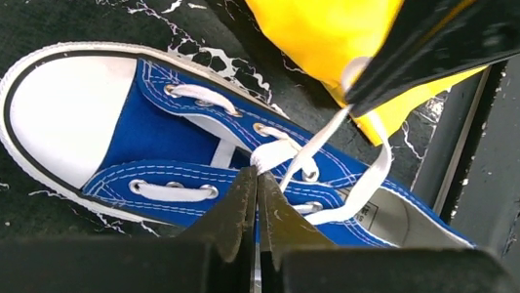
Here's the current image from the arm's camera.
[request] Planning a pinch grasp: is the white rubber toe cap narrower than the 10 cm finger gap?
1. No 2. Yes
[reply] 2
[request] What depth does the camera see the shoe located at 132,131 at?
1. 5 cm 2. 7 cm 3. 18 cm 4. 11 cm
[reply] 3
[request] So how far away from us is the white rubber toe cap in this picture?
1. 8 cm 2. 17 cm
[reply] 2
